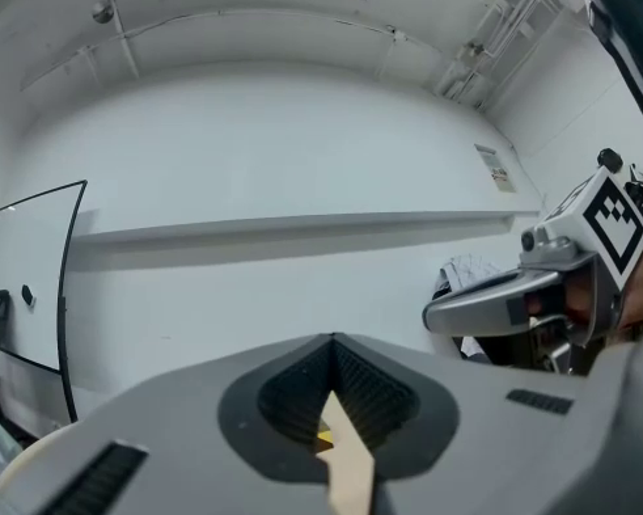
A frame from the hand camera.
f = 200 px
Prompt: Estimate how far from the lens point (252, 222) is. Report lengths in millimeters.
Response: The depth is 853 millimeters.

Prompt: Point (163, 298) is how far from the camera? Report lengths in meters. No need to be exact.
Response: I'd say 0.80 meters.

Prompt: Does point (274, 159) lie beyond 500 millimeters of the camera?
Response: Yep

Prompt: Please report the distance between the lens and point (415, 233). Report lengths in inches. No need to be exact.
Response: I'd say 45 inches.

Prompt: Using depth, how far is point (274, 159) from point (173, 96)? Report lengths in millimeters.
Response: Looks like 997 millimeters.

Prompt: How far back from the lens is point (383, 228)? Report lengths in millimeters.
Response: Estimated at 1107 millimeters.

